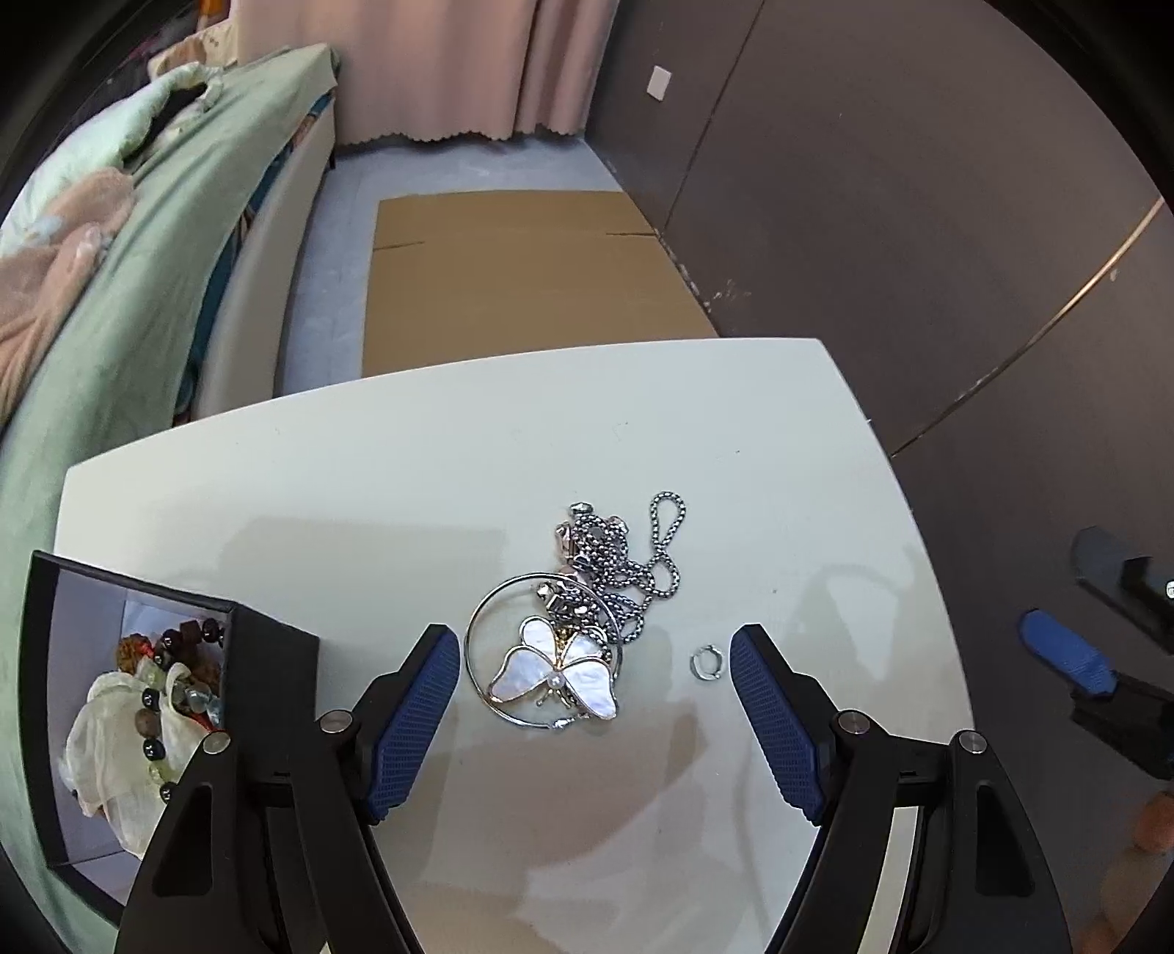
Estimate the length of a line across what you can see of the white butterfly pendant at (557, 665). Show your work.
Real size ≈ 3.4 cm
Endpoints: (505, 657), (611, 674)
Size in the image = √((611 - 505)² + (674 - 657)²) = 107 px
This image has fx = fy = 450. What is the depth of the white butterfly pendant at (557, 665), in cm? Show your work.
Distance from the camera = focal length × real size / size in the image = 450 × 3.4 / 107 = 14.3 cm
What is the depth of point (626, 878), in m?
0.115
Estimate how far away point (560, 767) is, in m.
0.128
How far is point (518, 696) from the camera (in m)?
0.133
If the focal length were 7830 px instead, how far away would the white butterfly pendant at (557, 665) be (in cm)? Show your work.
Distance from the camera = focal length × real size / size in the image = 7830 × 3.4 / 107 = 248.8 cm
